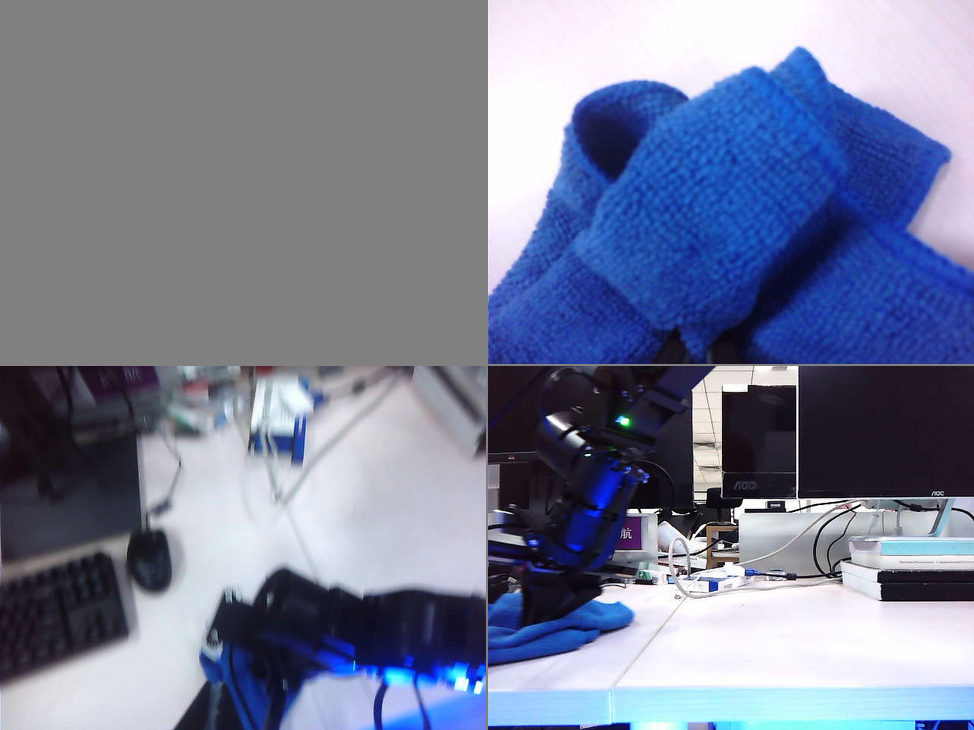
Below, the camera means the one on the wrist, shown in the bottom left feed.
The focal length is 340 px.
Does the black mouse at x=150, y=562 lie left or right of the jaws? Left.
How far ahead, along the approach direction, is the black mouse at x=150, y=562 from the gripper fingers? 14.2 inches.
